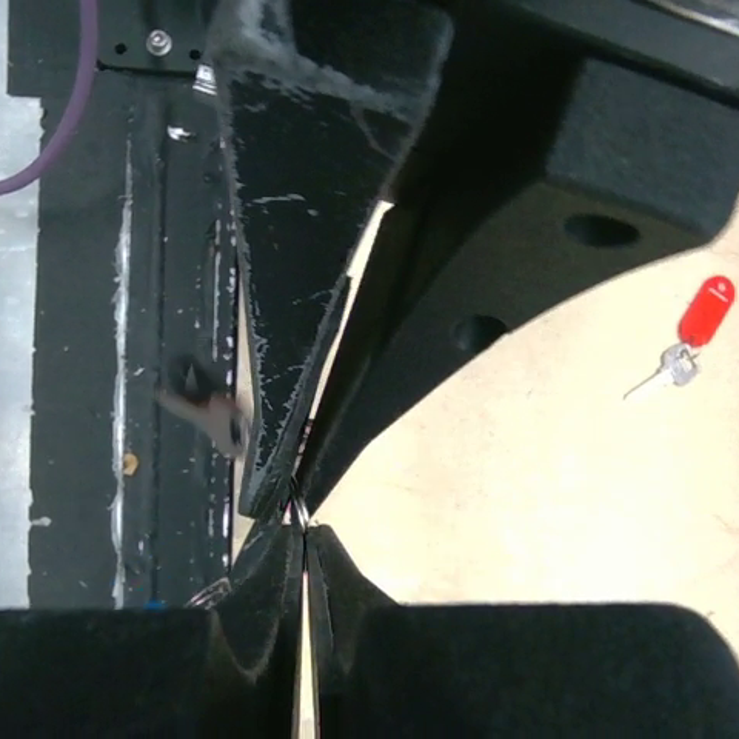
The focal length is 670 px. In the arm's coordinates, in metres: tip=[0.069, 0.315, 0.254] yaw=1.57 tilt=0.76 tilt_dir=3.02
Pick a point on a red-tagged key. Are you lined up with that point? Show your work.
Red-tagged key: pixel (713, 299)
Going straight down, the gripper lands at: (260, 447)
Error right in the picture ≈ 0.285 m
Error up in the picture ≈ 0.088 m
Picture right, in the arm's axes = (cos(yaw), sin(yaw)) = (cos(1.57), sin(1.57)) = (0.001, 1.000)
Picture up, in the arm's axes = (-sin(yaw), cos(yaw)) = (-1.000, 0.001)
Move = error right × picture right + error up × picture up = 0.285 × (0.001, 1.000) + 0.088 × (-1.000, 0.001) = (-0.088, 0.285) m
New position = tip + move = (0.069, 0.315) + (-0.088, 0.285) = (-0.019, 0.600) m
Distance to move = √((-0.088)² + 0.285²) = 0.298 m
Lined up (within 0.02 m)? 0.298 ≥ 0.02, so no
